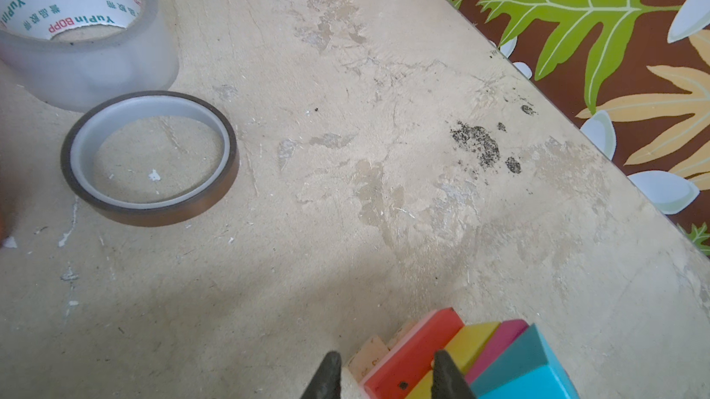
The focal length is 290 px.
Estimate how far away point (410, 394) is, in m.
0.136
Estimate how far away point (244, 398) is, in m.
0.157
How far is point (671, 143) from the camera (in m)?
0.367
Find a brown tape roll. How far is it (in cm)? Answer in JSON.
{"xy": [112, 114], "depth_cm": 19.1}
